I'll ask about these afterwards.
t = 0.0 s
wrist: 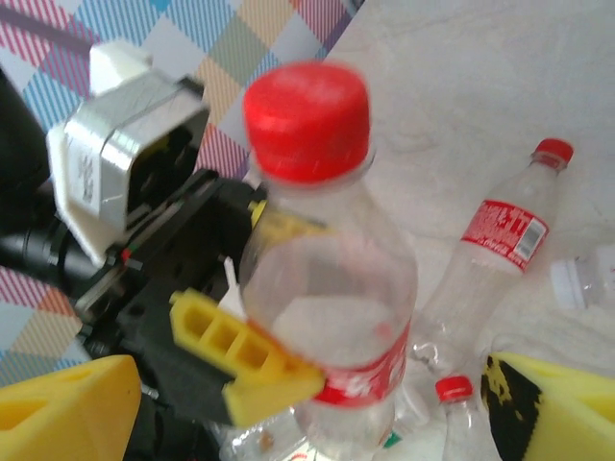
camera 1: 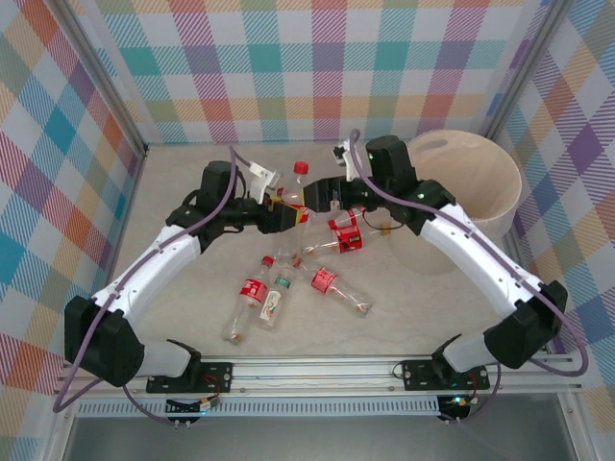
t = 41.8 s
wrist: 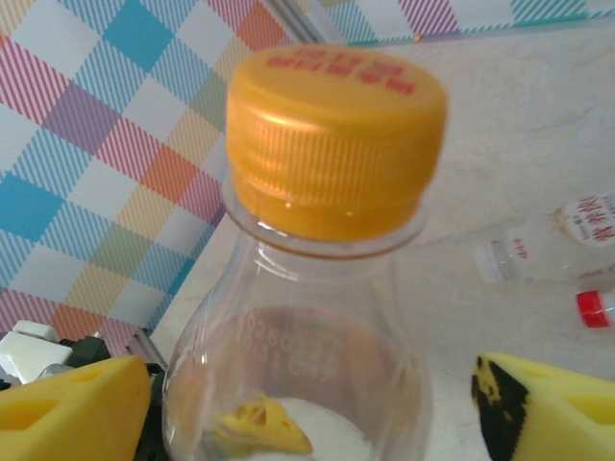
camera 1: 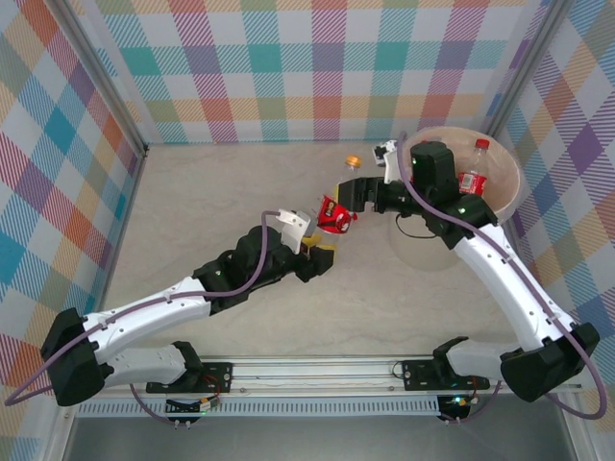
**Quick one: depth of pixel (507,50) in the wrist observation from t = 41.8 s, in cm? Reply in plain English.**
From where the picture was taken, pixel (507,50) in the wrist observation from t = 41.8 s is about 51.6 cm away.

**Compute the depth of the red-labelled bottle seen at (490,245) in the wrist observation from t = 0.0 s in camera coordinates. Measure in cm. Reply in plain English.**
Measured from the camera, the red-labelled bottle seen at (490,245) in the wrist observation from t = 0.0 s is 32.3 cm away.

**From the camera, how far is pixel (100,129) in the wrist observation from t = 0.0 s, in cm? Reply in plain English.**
Pixel (100,129) in the wrist observation from t = 0.0 s appears at a camera distance of 10.7 cm.

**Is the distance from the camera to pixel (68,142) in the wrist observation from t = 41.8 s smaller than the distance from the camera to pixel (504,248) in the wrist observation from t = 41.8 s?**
no

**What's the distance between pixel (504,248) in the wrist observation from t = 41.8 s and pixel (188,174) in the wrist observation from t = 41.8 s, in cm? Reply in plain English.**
From pixel (504,248) in the wrist observation from t = 41.8 s to pixel (188,174) in the wrist observation from t = 41.8 s it is 60.0 cm.

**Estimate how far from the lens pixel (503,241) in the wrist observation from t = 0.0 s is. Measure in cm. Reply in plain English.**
Seen from the camera, pixel (503,241) in the wrist observation from t = 0.0 s lies at a depth of 31.9 cm.

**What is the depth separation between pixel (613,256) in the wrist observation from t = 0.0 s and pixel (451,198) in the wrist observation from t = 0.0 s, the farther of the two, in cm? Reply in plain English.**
Compared with pixel (613,256) in the wrist observation from t = 0.0 s, pixel (451,198) in the wrist observation from t = 0.0 s is farther from the lens by 16.2 cm.

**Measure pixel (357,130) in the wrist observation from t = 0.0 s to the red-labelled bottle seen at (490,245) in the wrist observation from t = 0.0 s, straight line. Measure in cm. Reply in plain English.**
distance from pixel (357,130) in the wrist observation from t = 0.0 s to the red-labelled bottle seen at (490,245) in the wrist observation from t = 0.0 s is roughly 28.6 cm

